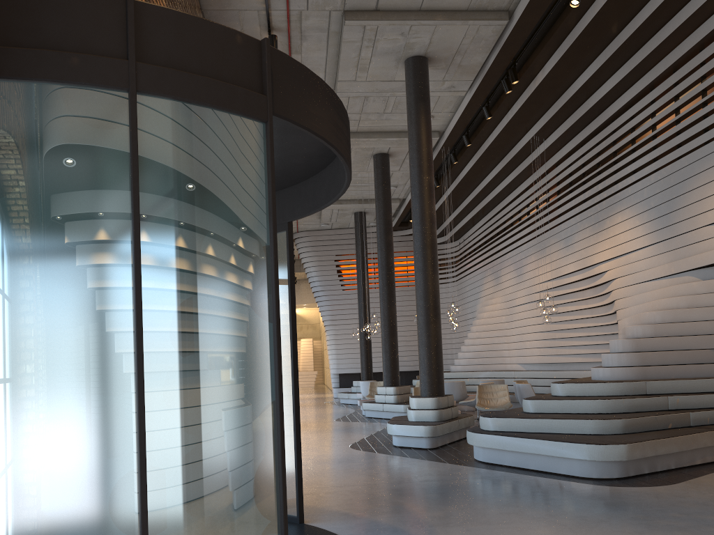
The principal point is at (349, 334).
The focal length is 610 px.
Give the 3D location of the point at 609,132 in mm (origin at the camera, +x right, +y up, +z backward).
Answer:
(4475, 3477, -10613)

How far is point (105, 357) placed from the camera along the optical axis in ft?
7.68

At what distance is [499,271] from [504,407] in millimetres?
6552

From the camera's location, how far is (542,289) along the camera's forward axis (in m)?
13.7

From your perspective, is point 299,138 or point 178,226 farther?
point 299,138

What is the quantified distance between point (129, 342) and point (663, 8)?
8.35 metres

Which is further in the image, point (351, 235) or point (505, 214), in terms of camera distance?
point (351, 235)

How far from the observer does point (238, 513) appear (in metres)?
2.58

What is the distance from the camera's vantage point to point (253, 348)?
2.68 metres

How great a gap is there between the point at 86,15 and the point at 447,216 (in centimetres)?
1775

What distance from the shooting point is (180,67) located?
101 inches

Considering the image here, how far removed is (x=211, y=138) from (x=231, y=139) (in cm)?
10

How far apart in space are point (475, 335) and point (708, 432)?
10354 millimetres

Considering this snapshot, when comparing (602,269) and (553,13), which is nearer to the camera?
(553,13)

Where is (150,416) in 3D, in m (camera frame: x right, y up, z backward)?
(-0.78, -0.32, -2.40)

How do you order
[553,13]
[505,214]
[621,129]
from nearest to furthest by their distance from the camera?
[553,13], [621,129], [505,214]

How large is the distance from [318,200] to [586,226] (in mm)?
8285

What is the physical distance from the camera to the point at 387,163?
13985 mm

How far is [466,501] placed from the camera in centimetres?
548

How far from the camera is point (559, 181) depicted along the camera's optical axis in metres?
12.8

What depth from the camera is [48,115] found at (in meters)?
2.33

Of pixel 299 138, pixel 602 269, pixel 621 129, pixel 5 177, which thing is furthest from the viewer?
pixel 602 269

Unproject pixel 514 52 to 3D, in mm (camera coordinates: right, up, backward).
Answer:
(2544, 4340, -9474)
